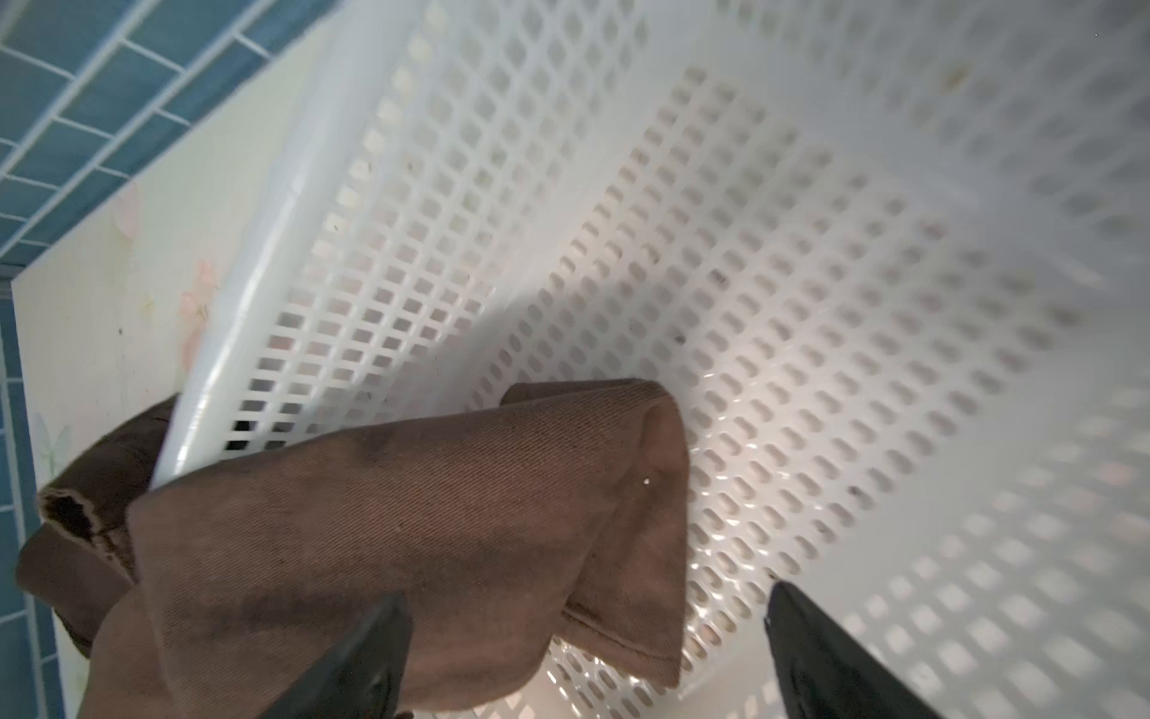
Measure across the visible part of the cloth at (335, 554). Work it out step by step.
True size ~ 22.6 cm
Edges: (134, 565), (686, 537)
Size in pixels = sqrt((686 - 134)**2 + (565 - 537)**2) = 553 px
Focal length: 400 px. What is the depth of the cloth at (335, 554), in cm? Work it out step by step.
Depth = focal length * true size / size in pixels = 400 * 22.6 / 553 = 16.3 cm
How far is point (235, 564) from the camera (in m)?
0.158
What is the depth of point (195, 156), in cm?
34.1
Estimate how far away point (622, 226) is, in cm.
19.2
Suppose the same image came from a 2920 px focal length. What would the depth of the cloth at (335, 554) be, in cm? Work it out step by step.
Depth = focal length * true size / size in pixels = 2920 * 22.6 / 553 = 119.3 cm
